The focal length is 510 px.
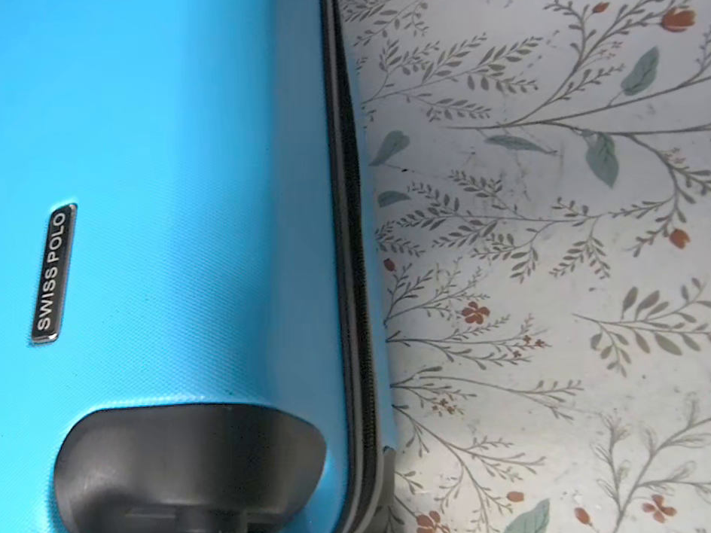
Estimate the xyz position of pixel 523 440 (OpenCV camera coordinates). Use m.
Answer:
(0.091, 0.095, 0.320)

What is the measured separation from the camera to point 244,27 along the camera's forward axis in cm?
21.3

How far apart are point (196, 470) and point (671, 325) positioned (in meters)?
0.277

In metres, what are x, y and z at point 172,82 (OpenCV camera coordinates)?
(-0.073, -0.069, 0.196)

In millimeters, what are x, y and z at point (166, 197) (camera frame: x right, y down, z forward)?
(-68, -24, 174)

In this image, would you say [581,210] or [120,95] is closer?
[120,95]

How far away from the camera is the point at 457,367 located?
343 millimetres

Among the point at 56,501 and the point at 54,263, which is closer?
the point at 56,501

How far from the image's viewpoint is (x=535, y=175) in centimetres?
37.0

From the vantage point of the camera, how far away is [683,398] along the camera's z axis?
0.310 m

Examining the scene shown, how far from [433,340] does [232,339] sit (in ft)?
0.708

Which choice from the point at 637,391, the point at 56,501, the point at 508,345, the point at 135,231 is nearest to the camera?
the point at 56,501

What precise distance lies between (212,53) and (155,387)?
128mm

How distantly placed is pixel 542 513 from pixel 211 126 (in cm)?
26.3

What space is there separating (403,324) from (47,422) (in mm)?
248

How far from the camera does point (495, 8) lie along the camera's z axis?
16.45 inches

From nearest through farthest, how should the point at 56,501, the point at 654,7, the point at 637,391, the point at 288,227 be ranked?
the point at 56,501 → the point at 288,227 → the point at 637,391 → the point at 654,7

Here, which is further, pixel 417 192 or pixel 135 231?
pixel 417 192

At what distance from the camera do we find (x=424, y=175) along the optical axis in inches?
15.42

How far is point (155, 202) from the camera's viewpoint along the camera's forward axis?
175 millimetres

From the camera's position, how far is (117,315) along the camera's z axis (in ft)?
0.525

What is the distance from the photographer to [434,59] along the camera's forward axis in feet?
1.376

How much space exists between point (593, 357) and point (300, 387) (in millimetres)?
211
